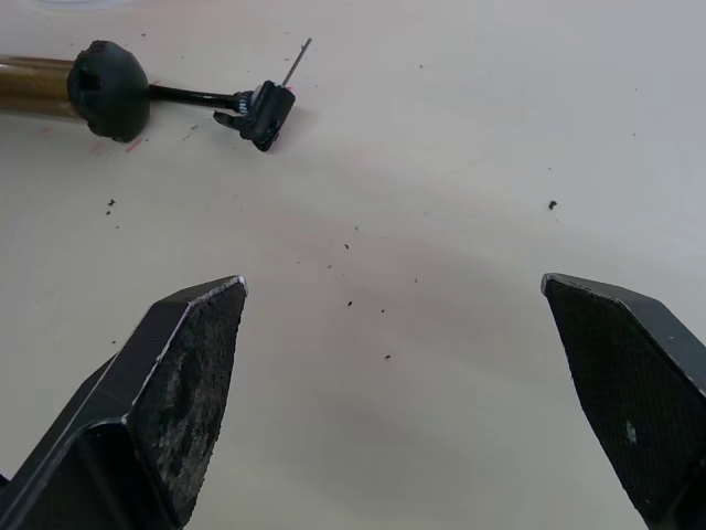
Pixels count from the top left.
Looking through the camera, the spot at column 236, row 201 is about twenty centimetres away.
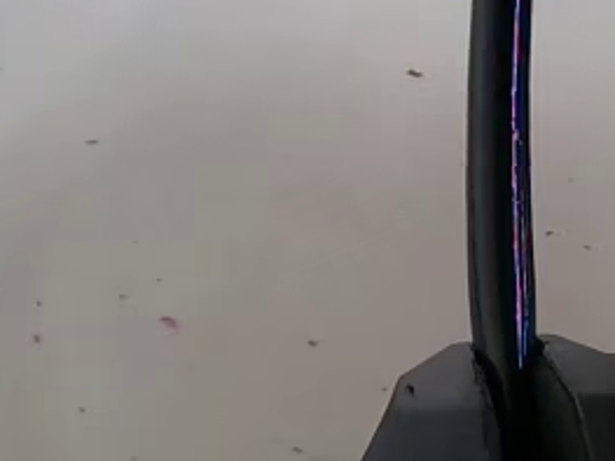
Looking through the camera, the spot at column 66, row 146 is about twenty-seven centimetres away.
